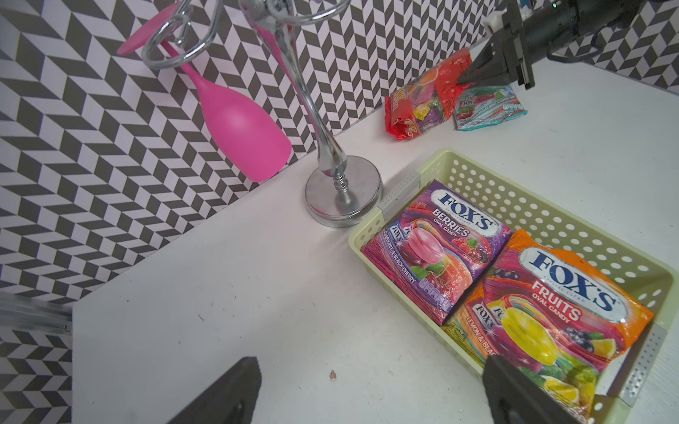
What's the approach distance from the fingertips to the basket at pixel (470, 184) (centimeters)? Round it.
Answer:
29 cm.
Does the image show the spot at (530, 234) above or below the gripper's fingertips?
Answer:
Above.
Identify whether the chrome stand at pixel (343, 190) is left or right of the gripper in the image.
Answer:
Left.
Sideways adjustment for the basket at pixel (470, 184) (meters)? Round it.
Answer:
Right: 0.17 m.
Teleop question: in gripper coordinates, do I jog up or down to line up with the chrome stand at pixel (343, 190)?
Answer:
Down.
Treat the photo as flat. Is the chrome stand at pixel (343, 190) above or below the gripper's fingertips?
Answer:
Above.
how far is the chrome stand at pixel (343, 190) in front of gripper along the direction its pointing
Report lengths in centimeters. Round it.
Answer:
35 cm.
